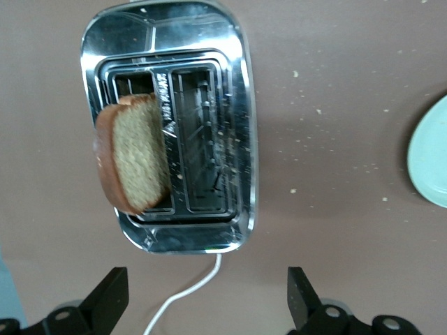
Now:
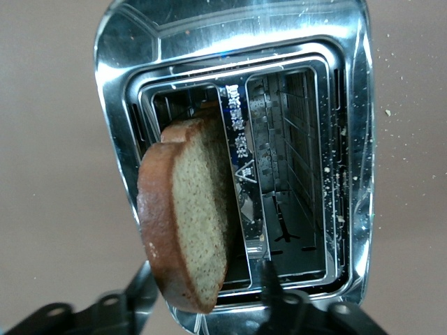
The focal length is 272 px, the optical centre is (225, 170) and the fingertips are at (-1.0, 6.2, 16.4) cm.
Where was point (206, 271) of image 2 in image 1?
[136, 188]
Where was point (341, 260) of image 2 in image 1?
[232, 199]
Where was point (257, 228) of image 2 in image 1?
[176, 169]
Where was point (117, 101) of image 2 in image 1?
[92, 77]
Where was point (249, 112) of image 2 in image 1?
[172, 92]
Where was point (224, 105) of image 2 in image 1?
[157, 85]
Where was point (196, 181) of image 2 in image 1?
[136, 131]
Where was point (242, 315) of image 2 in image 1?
[167, 233]
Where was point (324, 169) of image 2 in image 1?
[218, 132]
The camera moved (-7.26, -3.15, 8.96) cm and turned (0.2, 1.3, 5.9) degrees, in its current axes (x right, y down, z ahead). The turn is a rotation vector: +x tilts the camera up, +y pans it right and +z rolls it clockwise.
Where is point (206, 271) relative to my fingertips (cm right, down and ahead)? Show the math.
Match in image 1: (136, 188)
Lens distortion: small
With the camera's turn undone = (136, 188) rotated by (-0.2, -1.3, -5.9) degrees = (131, 199)
Parallax in x = 131 - 206 = -75 px
Pixels from centre = 131 - 225 = -94 px
Depth = (focal length * move right - pixels from centre * move ahead) / parallax = (272 * (-7.26) - (-94) * 8.96) / (-75) = (-1974.72 - (-842.24)) / (-75) = -1132.48 / (-75) = 15.1 cm
Right of the camera = (x - centre x) * depth / focal length = (206 - 225) * 15.1 / 272 = -1.1 cm
Down from the camera = (y - centre y) * depth / focal length = (271 - 170) * 15.1 / 272 = 5.6 cm
From the fingertips = (right, down, depth) - fingertips = (-1.1, 5.6, 15.1) - (-1.0, 6.2, 16.4) = (-0.1, -0.6, -1.3) cm
Between the fingers? yes
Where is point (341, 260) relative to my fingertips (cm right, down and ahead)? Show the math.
Match in image 1: (232, 199)
Lens distortion: small
With the camera's turn undone = (232, 199) rotated by (-0.2, -1.3, -5.9) degrees = (229, 199)
Parallax in x = 229 - 341 = -112 px
Pixels from centre = 229 - 225 = 4 px
Depth = (focal length * move right - pixels from centre * move ahead) / parallax = (272 * (-7.26) - 4 * 8.96) / (-112) = (-1974.72 - 35.84) / (-112) = -2010.56 / (-112) = 18.0 cm
Right of the camera = (x - centre x) * depth / focal length = (341 - 225) * 18.0 / 272 = 7.7 cm
Down from the camera = (y - centre y) * depth / focal length = (260 - 170) * 18.0 / 272 = 6.0 cm
From the fingertips = (right, down, depth) - fingertips = (7.7, 6.0, 18.0) - (-1.0, 6.2, 16.4) = (8.7, -0.2, 1.6) cm
Between the fingers? no
